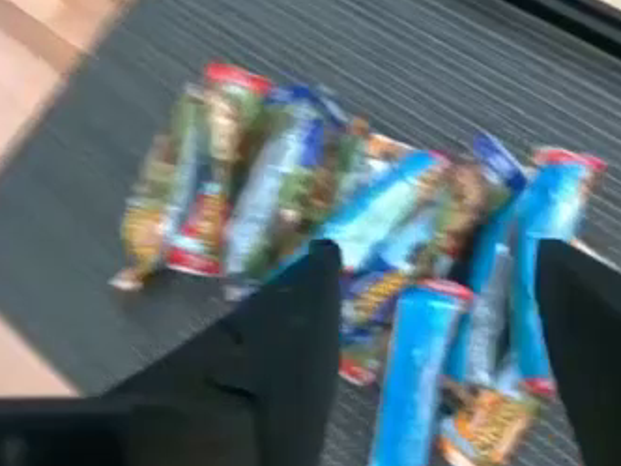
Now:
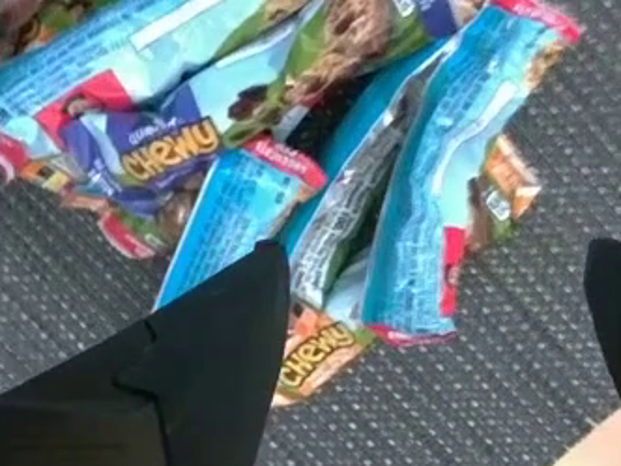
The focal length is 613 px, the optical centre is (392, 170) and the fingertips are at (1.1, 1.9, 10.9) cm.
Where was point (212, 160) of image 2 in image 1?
[399, 296]
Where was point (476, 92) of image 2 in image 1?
[549, 213]
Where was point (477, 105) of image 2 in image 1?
[549, 222]
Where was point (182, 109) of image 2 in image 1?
[377, 266]
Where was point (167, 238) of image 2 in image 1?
[381, 360]
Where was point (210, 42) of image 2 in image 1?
[386, 226]
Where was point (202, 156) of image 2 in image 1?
[395, 292]
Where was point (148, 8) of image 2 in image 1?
[348, 217]
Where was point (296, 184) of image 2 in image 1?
[455, 301]
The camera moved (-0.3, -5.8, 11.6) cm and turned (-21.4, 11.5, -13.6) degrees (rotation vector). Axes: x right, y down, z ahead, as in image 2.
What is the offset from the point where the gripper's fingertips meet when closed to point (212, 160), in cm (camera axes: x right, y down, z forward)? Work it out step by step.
Same point in image 1: (399, 296)
Lens distortion: small
With the camera's turn undone = (399, 296) rotated by (21.4, -11.5, 13.6) degrees = (272, 49)
Disparity in y = 49 - 160 = -111 px
Pixels from centre = 49 - 170 = -121 px
Depth = (focal length * move down - pixels from centre * move ahead) / disparity = (613 * (-5.8) - (-121) * 11.6) / (-111) = (-3555.4 - (-1403.6)) / (-111) = -2151.8 / (-111) = 19.4 cm
Right of the camera = (x - centre x) * depth / focal length = (212 - 392) * 19.4 / 613 = -5.7 cm
Down from the camera = (y - centre y) * depth / focal length = (160 - 170) * 19.4 / 613 = -0.3 cm
Offset = (right, down, depth) - fingertips = (-5.7, -0.3, 19.4) - (1.1, 1.9, 10.9) = (-6.8, -2.2, 8.5) cm
Would the fingertips close on that exact spot? no
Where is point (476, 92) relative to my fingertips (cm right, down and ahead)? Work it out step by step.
Same point in image 1: (549, 213)
Lens distortion: small
With the camera's turn undone = (549, 213) rotated by (21.4, -11.5, 13.6) degrees = (439, 4)
Disparity in y = 4 - 92 = -88 px
Pixels from centre = 4 - 170 = -166 px
Depth = (focal length * move down - pixels from centre * move ahead) / disparity = (613 * (-5.8) - (-166) * 11.6) / (-88) = (-3555.4 - (-1925.6)) / (-88) = -1629.8 / (-88) = 18.5 cm
Right of the camera = (x - centre x) * depth / focal length = (476 - 392) * 18.5 / 613 = 2.5 cm
Down from the camera = (y - centre y) * depth / focal length = (92 - 170) * 18.5 / 613 = -2.4 cm
Offset = (right, down, depth) - fingertips = (2.5, -2.4, 18.5) - (1.1, 1.9, 10.9) = (1.4, -4.3, 7.6) cm
Would the fingertips close on that exact spot? no
